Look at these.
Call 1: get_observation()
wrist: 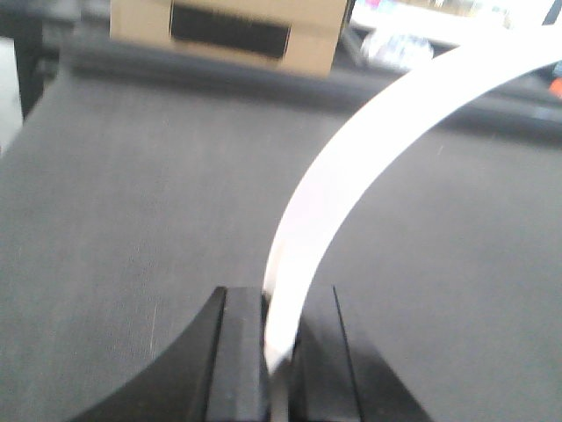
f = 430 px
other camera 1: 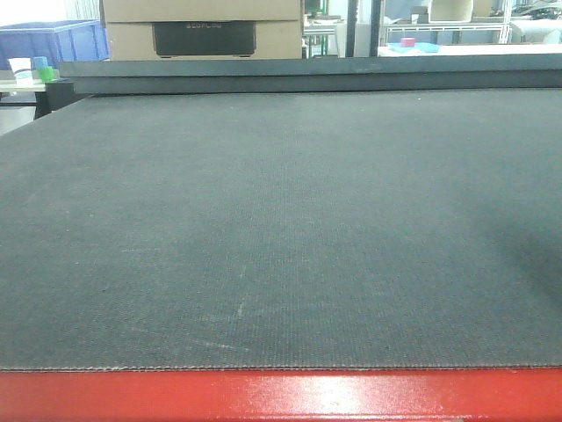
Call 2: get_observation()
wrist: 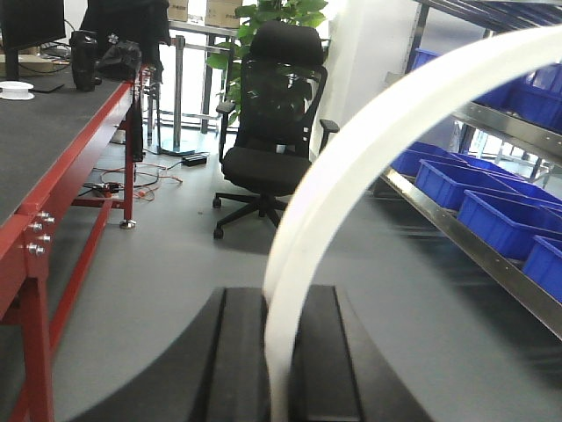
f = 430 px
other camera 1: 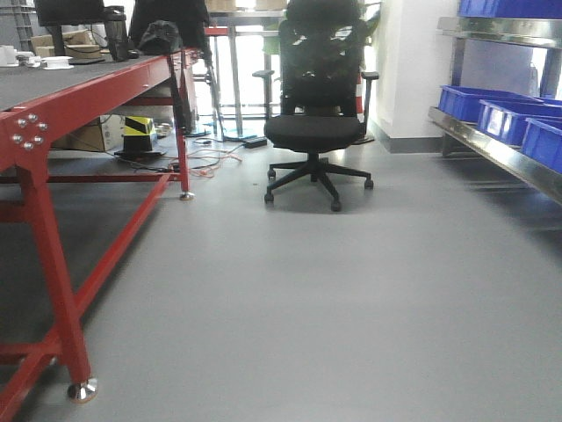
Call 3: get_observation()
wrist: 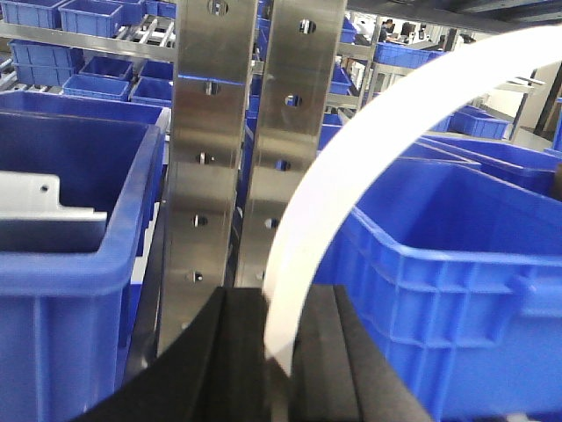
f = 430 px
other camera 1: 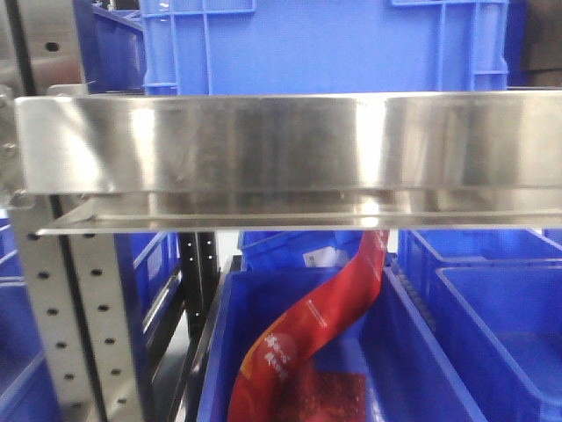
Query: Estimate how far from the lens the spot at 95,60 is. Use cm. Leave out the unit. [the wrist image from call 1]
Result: 82.8
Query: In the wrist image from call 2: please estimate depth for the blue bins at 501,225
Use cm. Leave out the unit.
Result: 172.8
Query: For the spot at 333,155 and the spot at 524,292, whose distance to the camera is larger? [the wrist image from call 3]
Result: spot at 524,292
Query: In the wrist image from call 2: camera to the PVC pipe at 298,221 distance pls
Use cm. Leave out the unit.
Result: 8.6
